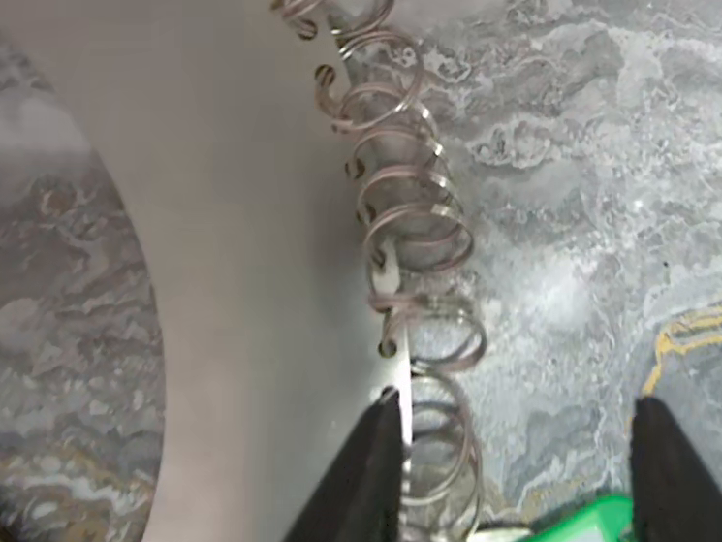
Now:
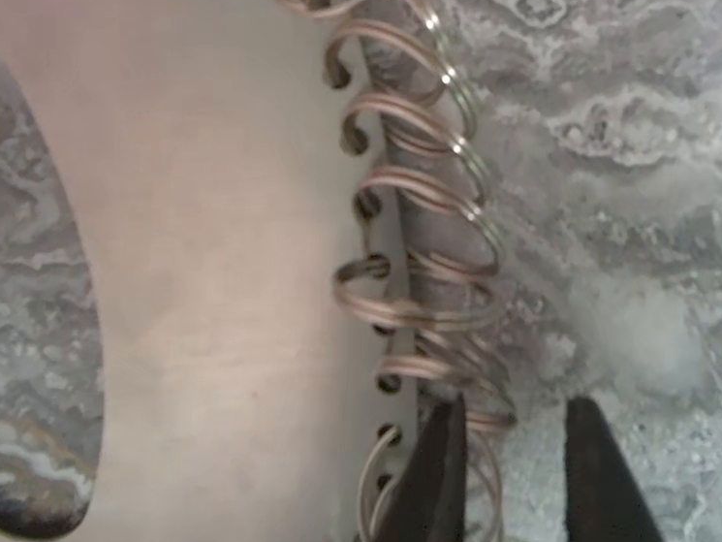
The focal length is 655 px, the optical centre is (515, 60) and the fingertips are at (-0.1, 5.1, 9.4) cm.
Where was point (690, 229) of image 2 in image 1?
[567, 206]
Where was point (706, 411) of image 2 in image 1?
[596, 340]
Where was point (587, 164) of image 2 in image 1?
[495, 170]
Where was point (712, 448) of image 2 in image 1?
[604, 368]
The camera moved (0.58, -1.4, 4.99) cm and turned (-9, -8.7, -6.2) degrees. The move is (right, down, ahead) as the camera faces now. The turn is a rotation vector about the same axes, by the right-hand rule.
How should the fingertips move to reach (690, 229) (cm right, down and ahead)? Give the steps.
Match in image 1: (567, 206)
Lens distortion: small
Corrected for the turn = (567, 206) rotated by (9, 8.7, 6.2) degrees = (656, 113)
Disparity in y = 113 − 229 = -116 px
Pixels from centre = 113 − 60 = 53 px
Depth = (focal length × move down − pixels from centre × move ahead) ÷ disparity = (655 × (-1.4) − 53 × 4.99) ÷ (-116) = (-917 − 264.47) ÷ (-116) = -1181.47 ÷ (-116) = 10.2 cm
Right of the camera = (x − centre x) × depth ÷ focal length = (690 − 515) × 10.2 ÷ 655 = 2.7 cm
Down from the camera = (y − centre y) × depth ÷ focal length = (229 − 60) × 10.2 ÷ 655 = 2.6 cm
From the fingertips = (right, down, depth) − fingertips = (2.7, 2.6, 10.2) − (-0.1, 5.1, 9.4) = (2.8, -2.5, 0.8) cm
Between the fingers? no
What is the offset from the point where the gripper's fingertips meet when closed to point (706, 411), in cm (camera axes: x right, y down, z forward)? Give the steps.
Match in image 1: (596, 340)
Lens distortion: small
Corrected for the turn = (596, 340) rotated by (9, 8.7, 6.2) degrees = (668, 243)
Disparity in y = 243 − 411 = -168 px
Pixels from centre = 243 − 60 = 183 px
Depth = (focal length × move down − pixels from centre × move ahead) ÷ disparity = (655 × (-1.4) − 183 × 4.99) ÷ (-168) = (-917 − 913.17) ÷ (-168) = -1830.17 ÷ (-168) = 10.9 cm
Right of the camera ≈ 3.2 cm
Down from the camera ≈ 5.5 cm
From the fingertips = (right, down, depth) − fingertips = (3.2, 5.5, 10.9) − (-0.1, 5.1, 9.4) = (3.3, 0.4, 1.5) cm
Between the fingers? maybe
